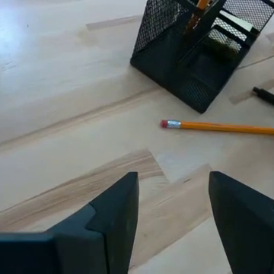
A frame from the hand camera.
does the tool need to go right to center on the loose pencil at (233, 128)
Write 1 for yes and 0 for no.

1

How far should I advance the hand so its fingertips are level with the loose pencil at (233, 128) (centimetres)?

Looks like 16.7 centimetres.

